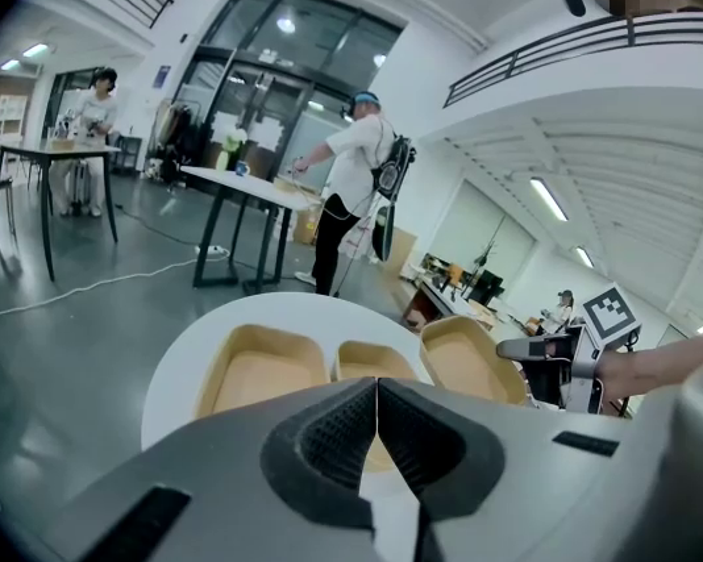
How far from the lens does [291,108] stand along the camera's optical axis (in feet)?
9.070

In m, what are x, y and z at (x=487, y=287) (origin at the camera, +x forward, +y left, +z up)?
(4.339, -3.420, -0.169)

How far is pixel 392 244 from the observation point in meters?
3.730

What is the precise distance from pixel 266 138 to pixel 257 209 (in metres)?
1.272

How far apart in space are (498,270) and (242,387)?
5.826 metres

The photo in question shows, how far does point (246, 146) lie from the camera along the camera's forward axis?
2.940m

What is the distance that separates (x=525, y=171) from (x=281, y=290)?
391.8 centimetres

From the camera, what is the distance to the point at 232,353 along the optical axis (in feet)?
0.688

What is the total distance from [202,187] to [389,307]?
3875mm

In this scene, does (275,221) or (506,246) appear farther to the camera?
(506,246)

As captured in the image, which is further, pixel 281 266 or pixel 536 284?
pixel 536 284

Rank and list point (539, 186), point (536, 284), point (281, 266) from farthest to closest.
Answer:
point (536, 284) → point (539, 186) → point (281, 266)

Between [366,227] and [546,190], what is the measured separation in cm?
280.3

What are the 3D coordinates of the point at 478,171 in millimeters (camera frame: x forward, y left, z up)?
(3254, -2528, 2249)

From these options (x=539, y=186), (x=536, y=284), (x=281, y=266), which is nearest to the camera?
(x=281, y=266)

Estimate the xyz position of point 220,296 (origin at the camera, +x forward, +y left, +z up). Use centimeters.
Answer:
(122.7, 87.7, -10.4)

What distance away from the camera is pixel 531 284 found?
4.671 m

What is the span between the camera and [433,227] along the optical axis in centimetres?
374.2

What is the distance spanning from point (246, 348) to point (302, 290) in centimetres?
151.6

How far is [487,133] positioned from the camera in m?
2.056

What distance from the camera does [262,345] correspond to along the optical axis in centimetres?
23.7

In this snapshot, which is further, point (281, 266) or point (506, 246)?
point (506, 246)

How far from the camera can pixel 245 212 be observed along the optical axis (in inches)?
119.55
